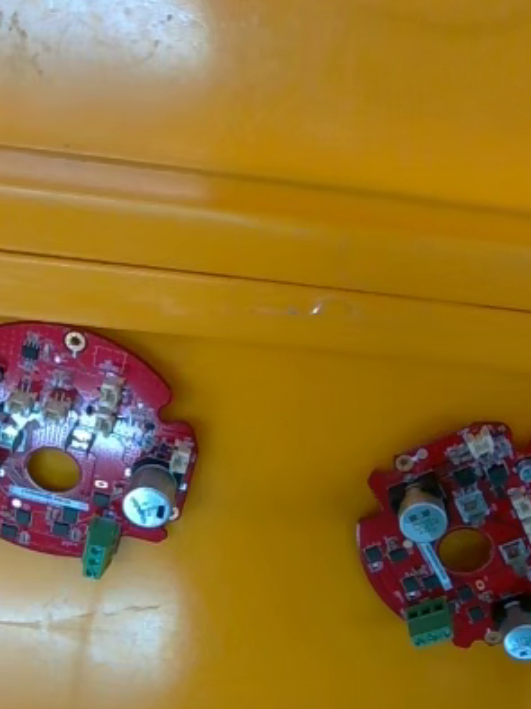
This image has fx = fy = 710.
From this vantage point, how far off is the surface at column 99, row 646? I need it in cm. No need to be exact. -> 27 centimetres.
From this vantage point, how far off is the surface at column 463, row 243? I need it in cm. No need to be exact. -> 17 centimetres.
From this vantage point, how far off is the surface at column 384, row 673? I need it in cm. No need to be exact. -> 28 centimetres.
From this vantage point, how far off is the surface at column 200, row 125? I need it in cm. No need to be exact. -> 22 centimetres.
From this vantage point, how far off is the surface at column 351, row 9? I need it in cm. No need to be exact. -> 21 centimetres.
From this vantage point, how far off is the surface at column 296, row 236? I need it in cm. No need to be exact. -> 17 centimetres.
